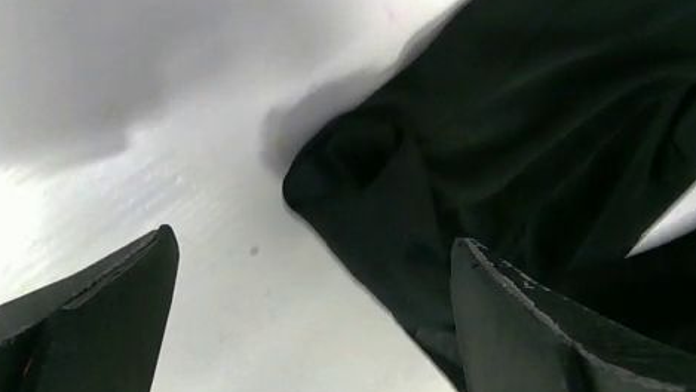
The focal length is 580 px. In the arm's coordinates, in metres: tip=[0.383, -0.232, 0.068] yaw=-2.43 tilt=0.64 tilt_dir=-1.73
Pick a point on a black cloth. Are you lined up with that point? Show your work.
Black cloth: at (640, 49)
Spot straight below the gripper: (236, 163)
Offset right in the picture ≈ 0.190 m
Offset up in the picture ≈ 0.016 m
Picture right, in the arm's axes = (cos(yaw), sin(yaw)) = (cos(-2.43), sin(-2.43)) = (-0.757, -0.653)
Picture up, in the arm's axes = (-sin(yaw), cos(yaw)) = (0.653, -0.757)
Move = offset right · picture right + offset up · picture up = 0.190 · (-0.757, -0.653) + 0.016 · (0.653, -0.757) = (-0.133, -0.136) m
Goal = tip + move = (0.383, -0.232) + (-0.133, -0.136) = (0.250, -0.368) m
Distance to move = √((-0.133)² + (-0.136)²) = 0.190 m
Lined up (within 0.02 m)? 0.190 ≥ 0.02, so no
